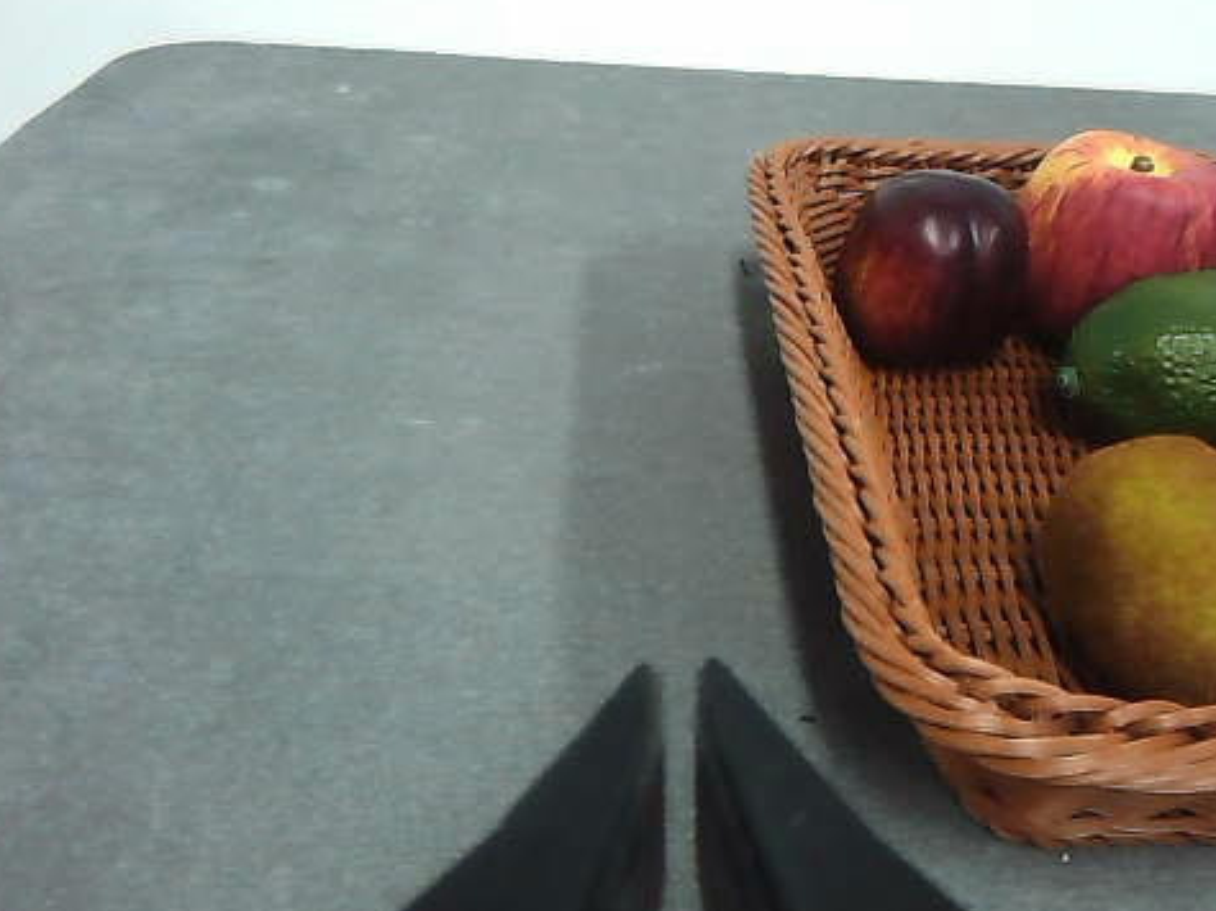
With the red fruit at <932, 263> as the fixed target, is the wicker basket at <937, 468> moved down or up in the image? up
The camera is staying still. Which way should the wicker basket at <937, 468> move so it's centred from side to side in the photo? left
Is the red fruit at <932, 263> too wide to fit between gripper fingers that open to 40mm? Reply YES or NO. YES.
